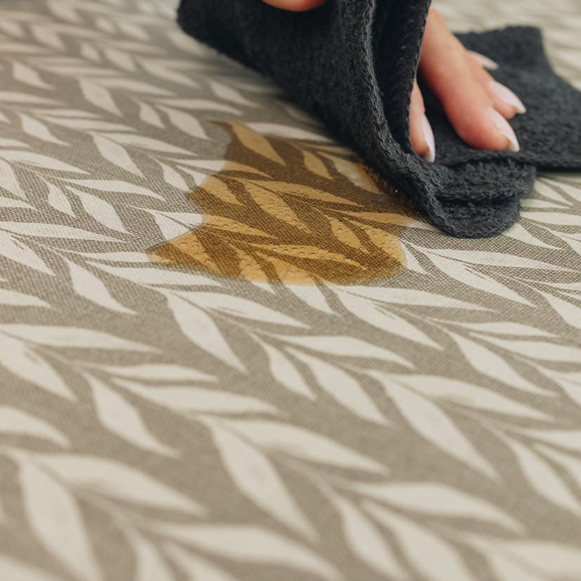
### Need depth of the brown liquid spill at [291, 217] from the camera.
423 mm

